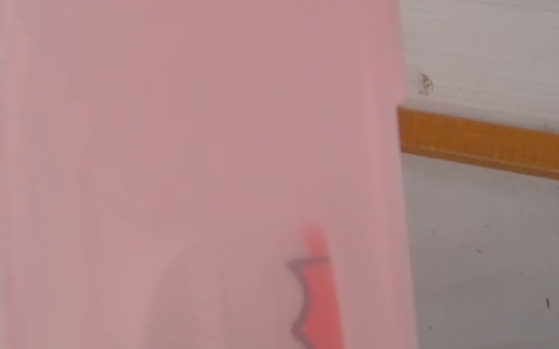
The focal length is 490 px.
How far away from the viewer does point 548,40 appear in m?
0.31

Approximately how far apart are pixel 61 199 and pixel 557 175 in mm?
261

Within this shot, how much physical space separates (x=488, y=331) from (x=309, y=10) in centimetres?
21.4

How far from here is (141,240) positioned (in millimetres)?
80

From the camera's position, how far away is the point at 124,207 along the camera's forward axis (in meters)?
0.08

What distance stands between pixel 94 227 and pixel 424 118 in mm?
228

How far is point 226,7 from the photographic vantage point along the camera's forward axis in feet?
0.31

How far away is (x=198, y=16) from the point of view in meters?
0.09

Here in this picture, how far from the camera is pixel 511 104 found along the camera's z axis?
294 mm

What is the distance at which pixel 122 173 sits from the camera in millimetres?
83

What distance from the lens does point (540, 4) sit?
31.6cm

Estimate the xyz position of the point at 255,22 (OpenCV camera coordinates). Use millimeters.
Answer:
(-5, -25, 94)

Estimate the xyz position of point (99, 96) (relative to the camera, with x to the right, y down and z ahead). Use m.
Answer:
(-0.032, -0.013, 0.087)

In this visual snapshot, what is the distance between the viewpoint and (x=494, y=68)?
301 mm

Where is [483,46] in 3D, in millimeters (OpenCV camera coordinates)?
(112, -64, 306)

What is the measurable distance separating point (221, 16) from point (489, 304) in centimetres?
22.2
